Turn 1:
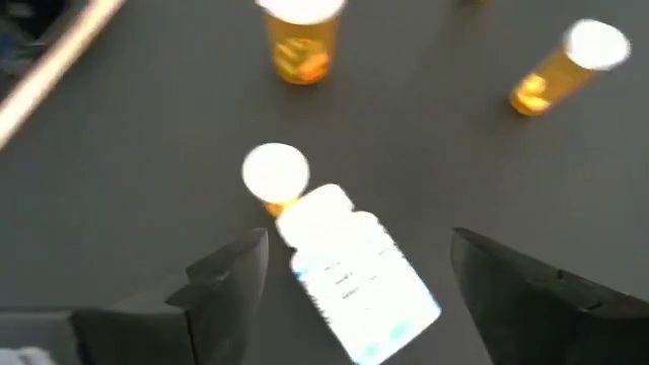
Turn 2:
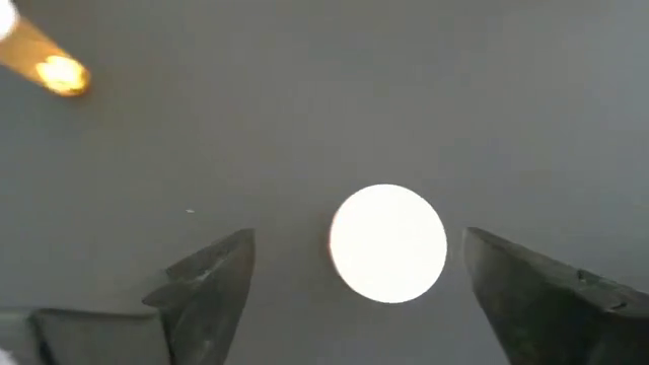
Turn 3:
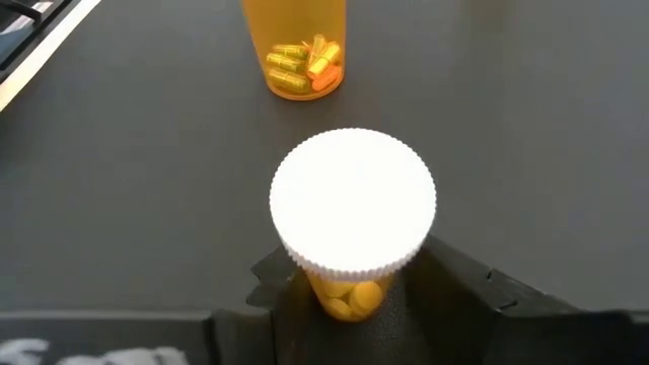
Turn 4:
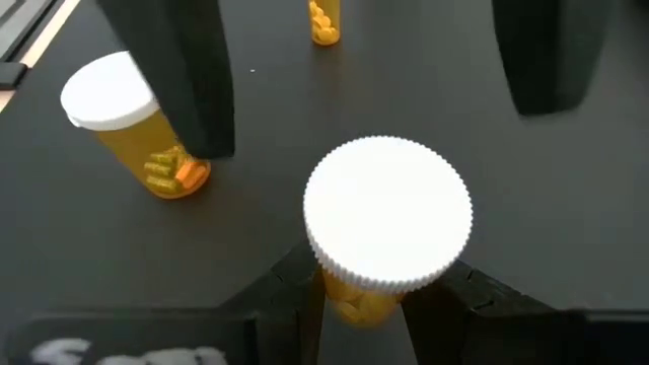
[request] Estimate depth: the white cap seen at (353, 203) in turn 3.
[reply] 2.2 inches
